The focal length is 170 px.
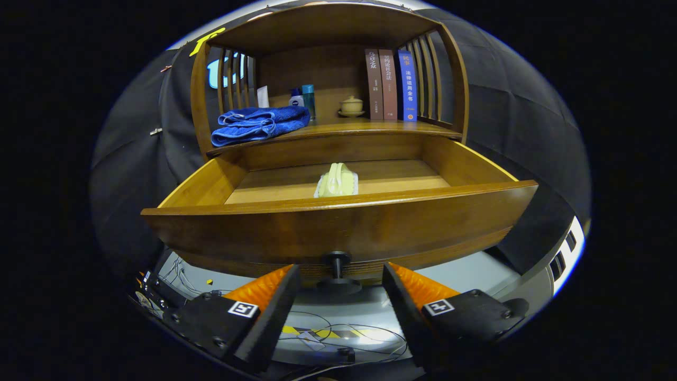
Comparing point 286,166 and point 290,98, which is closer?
point 286,166

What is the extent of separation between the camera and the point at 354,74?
0.449 meters

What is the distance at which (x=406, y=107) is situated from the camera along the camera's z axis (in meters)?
0.378

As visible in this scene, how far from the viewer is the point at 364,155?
0.417 m

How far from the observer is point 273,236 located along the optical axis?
13.4 cm

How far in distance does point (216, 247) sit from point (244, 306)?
0.389 feet

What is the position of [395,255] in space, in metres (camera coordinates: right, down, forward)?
(0.053, 0.065, 0.157)

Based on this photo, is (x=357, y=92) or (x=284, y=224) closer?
(x=284, y=224)

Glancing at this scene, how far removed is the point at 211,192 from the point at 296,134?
21.0 centimetres

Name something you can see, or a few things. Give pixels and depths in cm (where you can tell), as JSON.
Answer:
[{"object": "floor", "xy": [328, 333]}, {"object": "folded blue towel", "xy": [259, 124], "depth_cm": 26.1}, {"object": "wooden drawer", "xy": [338, 227], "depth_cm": 13.1}, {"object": "saucer", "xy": [351, 114], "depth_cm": 46.1}, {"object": "countertop stand small bottles", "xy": [307, 98], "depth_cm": 43.6}]

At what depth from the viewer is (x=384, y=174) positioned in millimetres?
365

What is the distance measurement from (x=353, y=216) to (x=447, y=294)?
0.304 ft

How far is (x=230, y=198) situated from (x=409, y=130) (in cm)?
39.2

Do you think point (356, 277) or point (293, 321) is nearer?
point (356, 277)

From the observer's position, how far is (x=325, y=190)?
26.3 centimetres

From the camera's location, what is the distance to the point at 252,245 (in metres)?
0.140

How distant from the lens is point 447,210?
12.9 centimetres

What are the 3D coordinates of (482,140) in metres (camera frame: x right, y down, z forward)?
(0.713, -0.334, 0.614)
